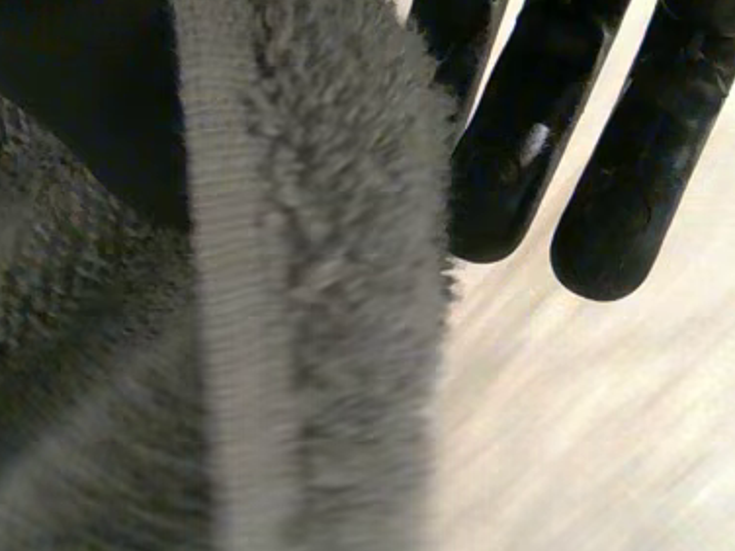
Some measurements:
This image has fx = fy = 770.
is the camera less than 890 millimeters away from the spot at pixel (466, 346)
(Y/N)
Y.

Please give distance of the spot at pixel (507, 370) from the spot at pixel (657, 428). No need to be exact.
Best guess: 113 millimeters.

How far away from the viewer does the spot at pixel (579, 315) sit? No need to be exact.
The spot at pixel (579, 315) sits about 590 millimeters away.

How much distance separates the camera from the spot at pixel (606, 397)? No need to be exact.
Looks like 557 millimeters.

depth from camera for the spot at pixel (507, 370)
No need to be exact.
Its depth is about 581 millimeters.

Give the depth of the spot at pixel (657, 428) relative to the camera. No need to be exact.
Estimated at 539 millimeters.

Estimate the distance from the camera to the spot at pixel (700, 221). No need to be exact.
Estimated at 606 millimeters.

